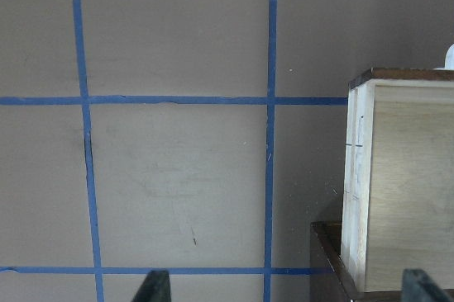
(1) What's the distance between the gripper's fingertips and the drawer at pixel (434, 188)? In cm, please. Answer in JSON.
Solution: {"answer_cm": 29.5}
